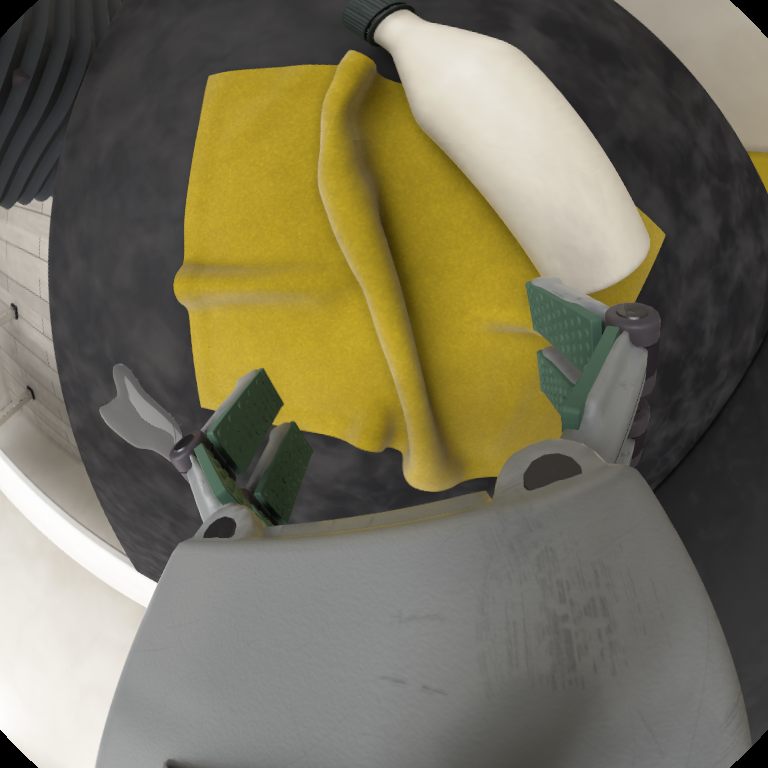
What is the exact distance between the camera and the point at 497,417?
22.7 centimetres

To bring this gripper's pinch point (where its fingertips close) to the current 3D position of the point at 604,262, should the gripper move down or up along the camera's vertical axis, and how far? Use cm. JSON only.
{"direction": "up", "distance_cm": 5.1}

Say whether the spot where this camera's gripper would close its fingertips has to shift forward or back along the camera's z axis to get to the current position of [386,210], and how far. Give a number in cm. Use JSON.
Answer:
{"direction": "forward", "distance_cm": 2.9}

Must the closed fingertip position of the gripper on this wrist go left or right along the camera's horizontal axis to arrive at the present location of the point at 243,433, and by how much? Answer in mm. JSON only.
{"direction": "left", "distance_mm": 60}

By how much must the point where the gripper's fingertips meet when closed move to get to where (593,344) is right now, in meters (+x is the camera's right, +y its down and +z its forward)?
(0.046, -0.008, -0.060)

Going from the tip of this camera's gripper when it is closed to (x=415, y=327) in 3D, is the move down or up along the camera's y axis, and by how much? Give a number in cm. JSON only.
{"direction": "up", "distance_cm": 3.3}

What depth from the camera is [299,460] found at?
136mm

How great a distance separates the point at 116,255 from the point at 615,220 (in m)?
0.330

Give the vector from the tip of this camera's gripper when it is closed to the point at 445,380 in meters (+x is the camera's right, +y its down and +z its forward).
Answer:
(0.034, 0.000, 0.085)

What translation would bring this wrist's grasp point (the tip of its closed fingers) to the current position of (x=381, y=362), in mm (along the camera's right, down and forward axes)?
(-11, -12, 81)

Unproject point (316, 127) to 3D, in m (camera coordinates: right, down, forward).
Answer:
(-0.039, -0.148, 0.134)

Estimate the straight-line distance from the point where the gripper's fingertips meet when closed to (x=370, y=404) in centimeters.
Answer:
9.7

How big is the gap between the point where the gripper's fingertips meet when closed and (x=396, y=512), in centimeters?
8.7

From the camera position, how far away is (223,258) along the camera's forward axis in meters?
0.176

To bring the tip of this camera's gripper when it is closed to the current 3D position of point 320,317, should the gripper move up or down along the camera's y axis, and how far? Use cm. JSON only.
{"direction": "up", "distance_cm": 4.0}

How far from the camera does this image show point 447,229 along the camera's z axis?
0.163 meters

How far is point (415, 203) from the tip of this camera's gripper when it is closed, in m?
0.105

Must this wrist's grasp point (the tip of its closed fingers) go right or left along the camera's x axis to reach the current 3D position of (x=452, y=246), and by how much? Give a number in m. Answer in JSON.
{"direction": "right", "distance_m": 0.031}

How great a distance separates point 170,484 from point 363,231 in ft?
1.208

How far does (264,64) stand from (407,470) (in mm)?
305
